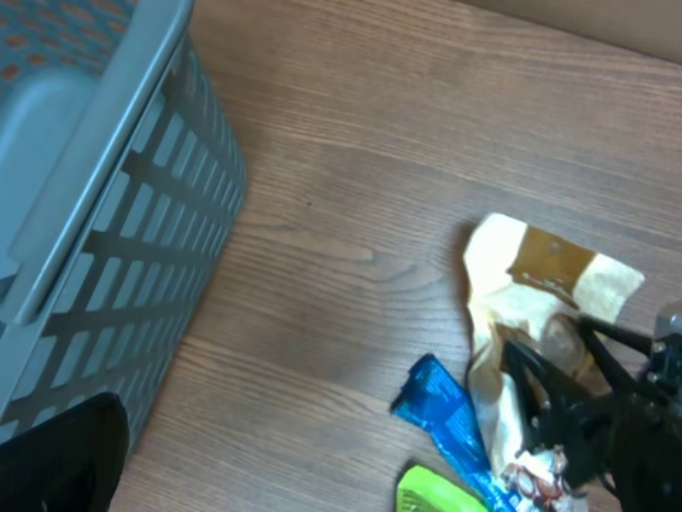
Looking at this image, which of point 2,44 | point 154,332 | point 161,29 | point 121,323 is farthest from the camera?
point 2,44

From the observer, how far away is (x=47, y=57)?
1.334ft

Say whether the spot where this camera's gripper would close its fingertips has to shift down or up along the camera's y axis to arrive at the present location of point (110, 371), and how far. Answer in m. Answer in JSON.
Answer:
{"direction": "down", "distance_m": 0.030}

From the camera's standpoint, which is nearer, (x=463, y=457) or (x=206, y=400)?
(x=463, y=457)

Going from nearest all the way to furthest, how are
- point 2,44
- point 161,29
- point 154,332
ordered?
point 161,29 → point 154,332 → point 2,44

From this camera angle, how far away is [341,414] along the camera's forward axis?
0.408 metres

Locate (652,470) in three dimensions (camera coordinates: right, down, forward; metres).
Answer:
(0.052, 0.036, 0.074)

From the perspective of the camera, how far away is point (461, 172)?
0.424 meters

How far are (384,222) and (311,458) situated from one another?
220mm

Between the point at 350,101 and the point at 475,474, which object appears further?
the point at 350,101

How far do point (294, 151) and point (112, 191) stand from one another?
263 mm

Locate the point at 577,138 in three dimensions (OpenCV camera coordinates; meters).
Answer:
(0.221, -0.109, 0.419)

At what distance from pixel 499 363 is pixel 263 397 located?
8.17 inches

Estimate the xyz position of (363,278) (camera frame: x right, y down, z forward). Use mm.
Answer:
(20, 20, 420)

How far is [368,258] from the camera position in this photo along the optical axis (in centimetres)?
42.1

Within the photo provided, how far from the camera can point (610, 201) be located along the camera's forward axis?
0.410m

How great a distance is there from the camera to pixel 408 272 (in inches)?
16.43

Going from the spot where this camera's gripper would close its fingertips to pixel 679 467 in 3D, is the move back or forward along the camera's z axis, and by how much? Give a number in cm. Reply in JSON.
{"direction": "back", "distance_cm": 2.7}

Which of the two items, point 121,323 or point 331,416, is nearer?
point 121,323

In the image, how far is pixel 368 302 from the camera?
1.368 feet

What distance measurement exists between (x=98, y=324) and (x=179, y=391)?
218 mm

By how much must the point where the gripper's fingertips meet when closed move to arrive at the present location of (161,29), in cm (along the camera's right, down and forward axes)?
(-6.1, -10.8, 5.7)

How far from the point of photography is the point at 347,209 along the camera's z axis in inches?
16.84

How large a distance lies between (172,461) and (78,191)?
1.121 ft

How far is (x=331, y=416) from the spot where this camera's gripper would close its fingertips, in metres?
0.331

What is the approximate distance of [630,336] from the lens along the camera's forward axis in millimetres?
338

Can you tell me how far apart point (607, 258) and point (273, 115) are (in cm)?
32.6
